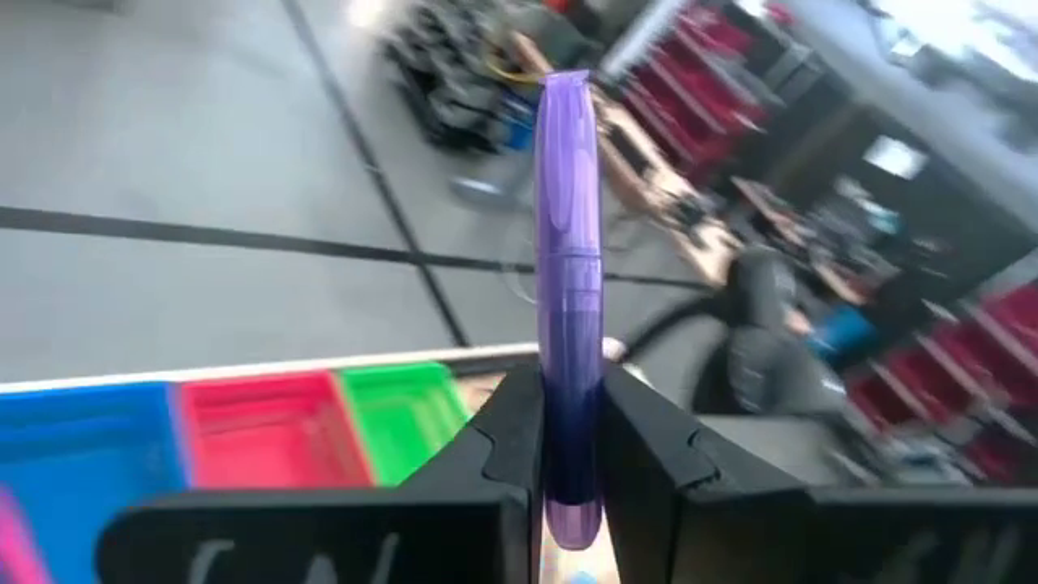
Question: Right or left: which direction should I push the blue bin at pixel (88, 437) to widen its gap from the photo's centre line?
Answer: left

Question: Of the two sideways gaps around the blue bin at pixel (88, 437), is the gap to the left border the smaller one?
Answer: yes

